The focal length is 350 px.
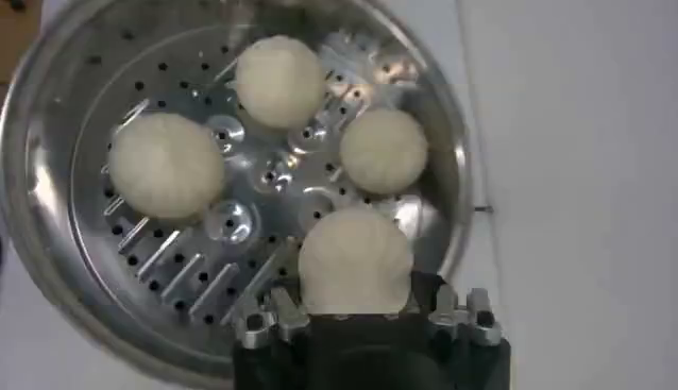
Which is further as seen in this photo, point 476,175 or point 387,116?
point 476,175

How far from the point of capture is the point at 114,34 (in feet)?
0.80

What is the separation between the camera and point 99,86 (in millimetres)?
256

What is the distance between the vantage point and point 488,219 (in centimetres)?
52.3

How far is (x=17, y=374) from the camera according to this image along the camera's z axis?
32.5 centimetres

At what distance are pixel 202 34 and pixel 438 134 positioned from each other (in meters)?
0.21

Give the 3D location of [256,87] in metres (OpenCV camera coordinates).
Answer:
(-0.063, -0.082, 0.268)

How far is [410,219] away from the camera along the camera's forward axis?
30.5 centimetres

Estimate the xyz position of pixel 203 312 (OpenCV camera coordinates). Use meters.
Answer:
(-0.098, 0.085, 0.250)

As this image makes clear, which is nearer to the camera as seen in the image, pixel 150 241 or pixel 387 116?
pixel 150 241

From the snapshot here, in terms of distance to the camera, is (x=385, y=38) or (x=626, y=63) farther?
(x=626, y=63)

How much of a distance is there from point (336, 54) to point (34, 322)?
1.283 feet

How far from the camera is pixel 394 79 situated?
0.31 metres

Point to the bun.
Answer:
[355, 264]

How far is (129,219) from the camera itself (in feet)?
0.82

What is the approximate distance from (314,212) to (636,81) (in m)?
0.66

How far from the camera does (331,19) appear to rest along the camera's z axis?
0.30 m

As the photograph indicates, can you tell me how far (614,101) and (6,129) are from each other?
0.75 m
